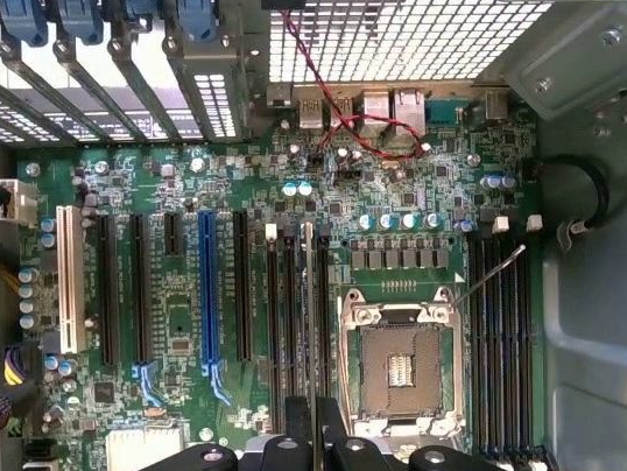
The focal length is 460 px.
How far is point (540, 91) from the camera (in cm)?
21.9
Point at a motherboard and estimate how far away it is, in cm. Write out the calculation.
Position in the image: (208, 285)
Opposite edges: (20, 319), (539, 276)
Size in the image = √((539 − 20)² + (319 − 276)²) = 521 px
Physical size ≈ 31.8 cm
Distance from the camera = focal length × physical size ÷ size in the image = 460 × 31.8 ÷ 521 = 28.1 cm
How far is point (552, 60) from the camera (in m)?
0.199
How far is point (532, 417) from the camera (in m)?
0.283
